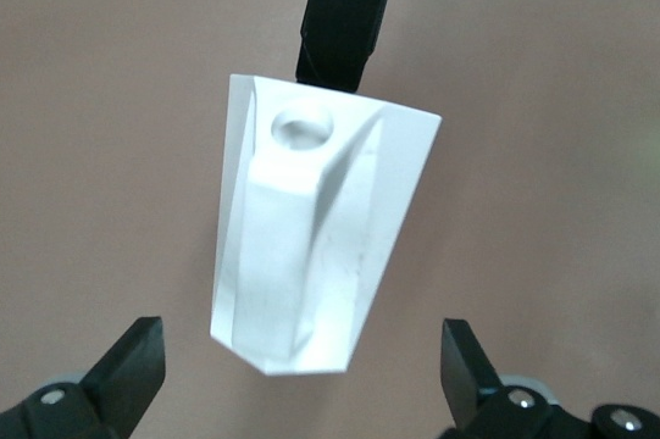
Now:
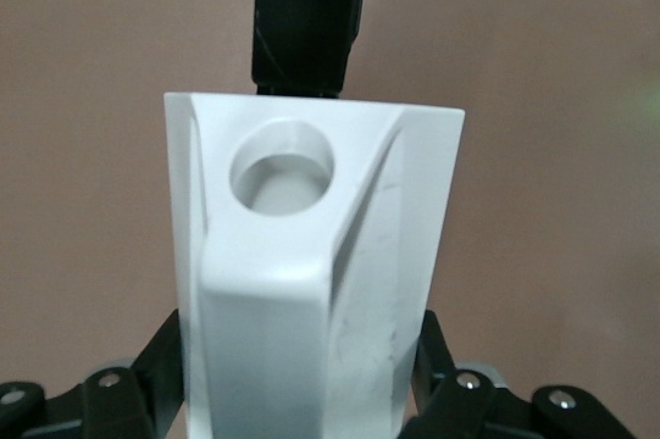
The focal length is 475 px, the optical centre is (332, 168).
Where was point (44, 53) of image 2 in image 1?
[106, 28]
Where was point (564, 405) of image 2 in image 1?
on the gripper
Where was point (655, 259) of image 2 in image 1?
[649, 294]
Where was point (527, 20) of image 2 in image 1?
[555, 51]
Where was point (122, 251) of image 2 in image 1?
[152, 216]
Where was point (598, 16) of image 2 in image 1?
[625, 55]
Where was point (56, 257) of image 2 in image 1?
[93, 213]
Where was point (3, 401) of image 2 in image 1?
on the gripper
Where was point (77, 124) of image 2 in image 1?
[126, 96]
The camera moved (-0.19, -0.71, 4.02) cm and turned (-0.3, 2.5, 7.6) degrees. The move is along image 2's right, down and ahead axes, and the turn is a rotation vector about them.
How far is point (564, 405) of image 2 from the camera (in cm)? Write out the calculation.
Same point in image 1: it moves with the camera, so can't triangulate
Depth: about 10.0 cm
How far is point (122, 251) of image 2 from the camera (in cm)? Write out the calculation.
Same point in image 1: (152, 216)
Lens distortion: small
With the camera's turn undone = (152, 216) rotated by (0.3, -2.5, -7.6) degrees = (136, 239)
Shift in x = 136 - 122 = 14 px
Pixels from centre = 136 - 332 = -196 px
Depth = (focal length * move right - pixels from centre * move ahead) / shift = (475 * (-0.19) - (-196) * 4.02) / 14 = (-90.25 - (-787.92)) / 14 = 697.67 / 14 = 49.8 cm
